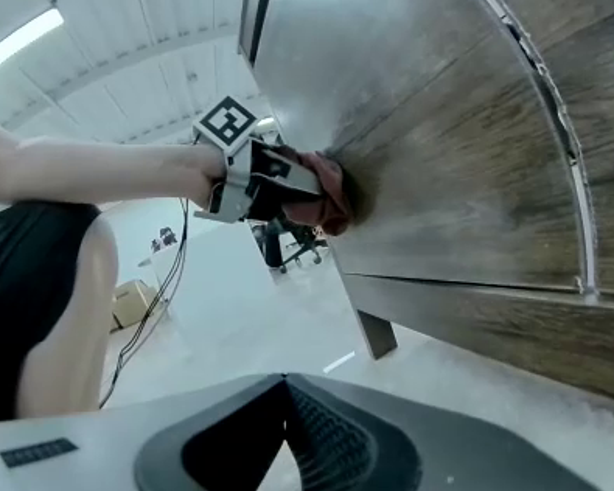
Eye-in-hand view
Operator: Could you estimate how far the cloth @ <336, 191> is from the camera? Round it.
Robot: 0.30 metres
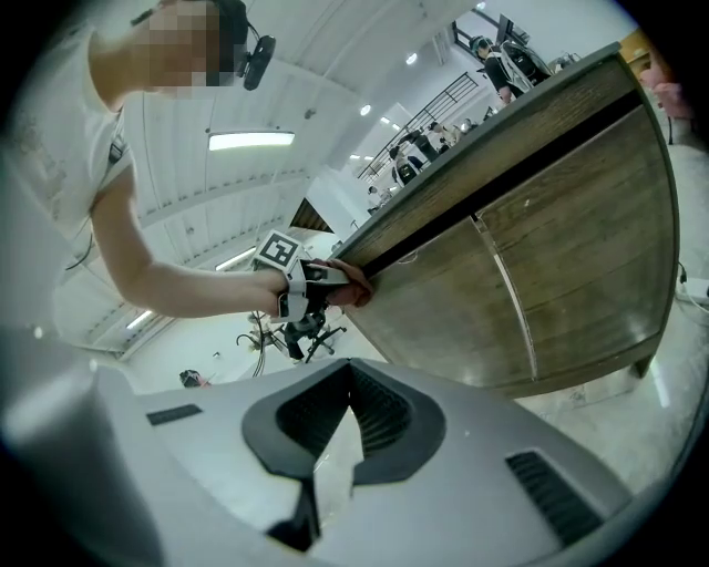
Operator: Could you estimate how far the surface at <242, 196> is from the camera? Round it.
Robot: 2.65 metres
